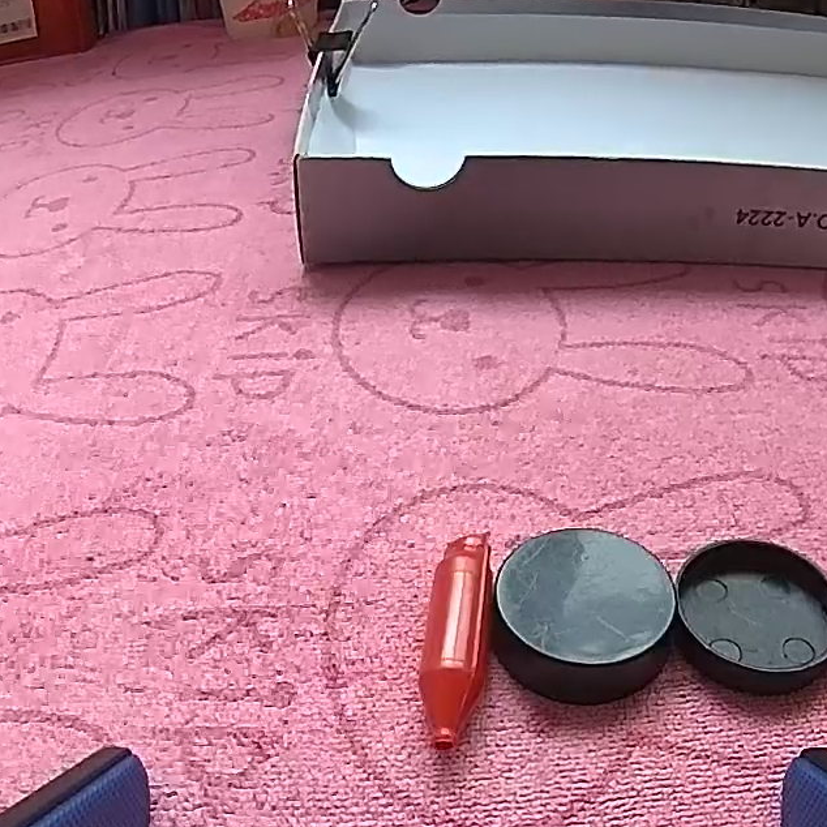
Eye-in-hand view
If you were aiming the camera, would you swing it left or right to put the black cap at (582, 607) dead centre?
=> right
Pulling the black cap at (582, 607) toward the side edge of the photo it's closest to: right or left?
=> right
